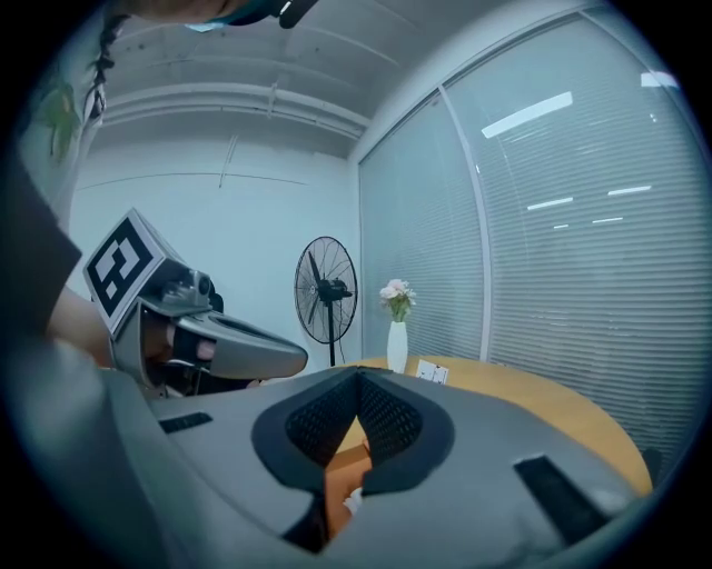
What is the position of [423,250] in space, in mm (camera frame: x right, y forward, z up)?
(430, 996, 195)

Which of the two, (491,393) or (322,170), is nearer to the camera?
(491,393)

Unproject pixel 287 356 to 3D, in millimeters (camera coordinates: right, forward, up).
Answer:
(-54, 123, -60)

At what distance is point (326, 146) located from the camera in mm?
1785

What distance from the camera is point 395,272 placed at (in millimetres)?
1226

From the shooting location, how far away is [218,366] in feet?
0.283

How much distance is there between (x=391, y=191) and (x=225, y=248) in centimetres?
158.2

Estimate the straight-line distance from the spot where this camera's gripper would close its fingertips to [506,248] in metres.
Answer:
0.832

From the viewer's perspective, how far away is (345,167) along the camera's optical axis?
187.3cm

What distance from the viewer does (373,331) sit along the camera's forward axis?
1.485m

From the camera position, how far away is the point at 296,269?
156.4 cm

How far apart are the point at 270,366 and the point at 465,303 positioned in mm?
897

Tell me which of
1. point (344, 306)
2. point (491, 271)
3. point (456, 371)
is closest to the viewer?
point (456, 371)

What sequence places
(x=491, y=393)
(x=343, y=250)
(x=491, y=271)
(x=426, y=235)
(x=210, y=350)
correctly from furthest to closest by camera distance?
(x=343, y=250) → (x=426, y=235) → (x=491, y=271) → (x=491, y=393) → (x=210, y=350)

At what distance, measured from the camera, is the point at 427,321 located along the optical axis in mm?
957

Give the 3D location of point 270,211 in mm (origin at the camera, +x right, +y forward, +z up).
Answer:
(-848, 1522, 710)

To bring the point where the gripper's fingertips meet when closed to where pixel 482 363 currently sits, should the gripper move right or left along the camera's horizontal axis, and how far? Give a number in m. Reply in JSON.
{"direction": "right", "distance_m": 0.582}

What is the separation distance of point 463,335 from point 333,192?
6.070 feet

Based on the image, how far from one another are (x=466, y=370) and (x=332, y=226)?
170.5 cm

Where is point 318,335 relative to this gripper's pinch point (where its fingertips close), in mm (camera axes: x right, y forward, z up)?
(-289, 1222, -388)

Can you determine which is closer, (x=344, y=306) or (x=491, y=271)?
(x=491, y=271)

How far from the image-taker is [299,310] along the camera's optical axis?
59.86 inches

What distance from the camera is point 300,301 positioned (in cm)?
151.7

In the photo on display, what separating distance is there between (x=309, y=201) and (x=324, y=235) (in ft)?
1.335

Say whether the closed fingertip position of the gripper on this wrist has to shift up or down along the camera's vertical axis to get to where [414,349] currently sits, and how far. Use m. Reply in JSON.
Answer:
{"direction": "down", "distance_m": 0.399}

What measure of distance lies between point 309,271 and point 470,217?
3.984 ft

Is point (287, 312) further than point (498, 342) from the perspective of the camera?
Yes
